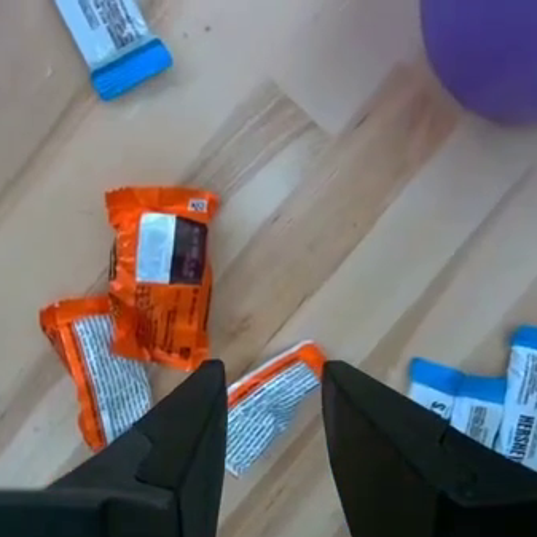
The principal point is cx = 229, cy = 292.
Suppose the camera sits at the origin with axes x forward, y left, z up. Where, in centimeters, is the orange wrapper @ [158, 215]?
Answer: 21.9, 3.0, 3.2
